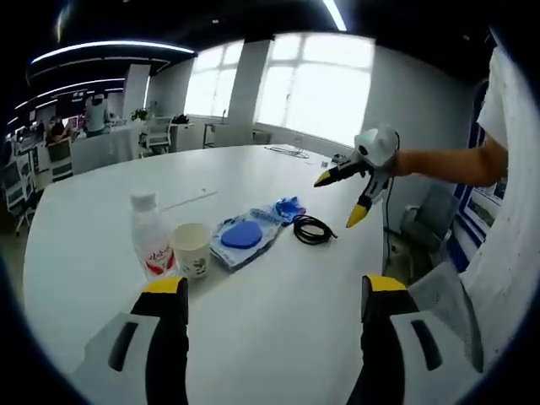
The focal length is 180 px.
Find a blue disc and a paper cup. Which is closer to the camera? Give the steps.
Blue disc: pixel (242, 235), depth ~ 39.7 cm
Paper cup: pixel (191, 249), depth ~ 23.6 cm
Compare the depths: 23.6 < 39.7
Closer to the camera: paper cup
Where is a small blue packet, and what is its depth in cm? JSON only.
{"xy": [288, 207], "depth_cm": 56.2}
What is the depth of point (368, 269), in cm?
37.2
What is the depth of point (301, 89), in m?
2.28
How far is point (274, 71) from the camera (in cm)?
238.6
